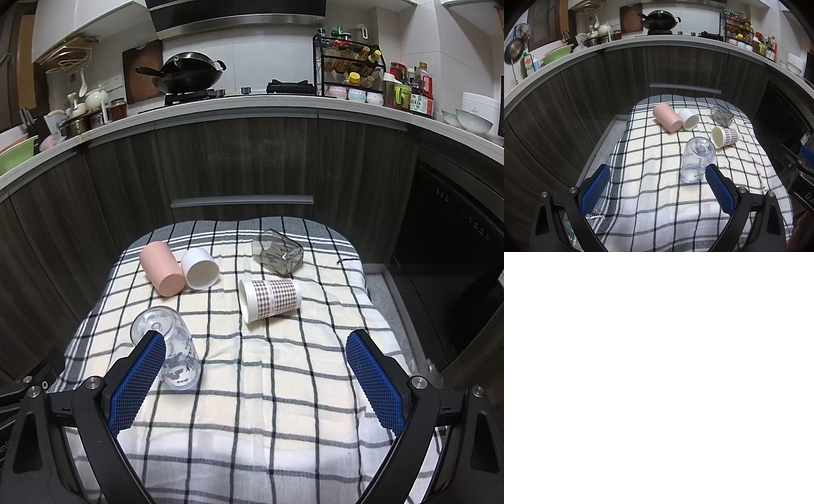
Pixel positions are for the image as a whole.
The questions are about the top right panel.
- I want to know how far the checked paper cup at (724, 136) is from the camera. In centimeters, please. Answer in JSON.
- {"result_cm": 33.3}
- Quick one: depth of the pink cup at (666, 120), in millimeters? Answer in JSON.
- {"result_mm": 414}
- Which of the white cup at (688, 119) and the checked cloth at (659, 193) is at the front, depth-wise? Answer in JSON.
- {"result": "checked cloth"}
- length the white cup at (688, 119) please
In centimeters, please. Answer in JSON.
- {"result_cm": 8.5}
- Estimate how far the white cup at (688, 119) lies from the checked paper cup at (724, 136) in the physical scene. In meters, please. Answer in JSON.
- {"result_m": 0.140}
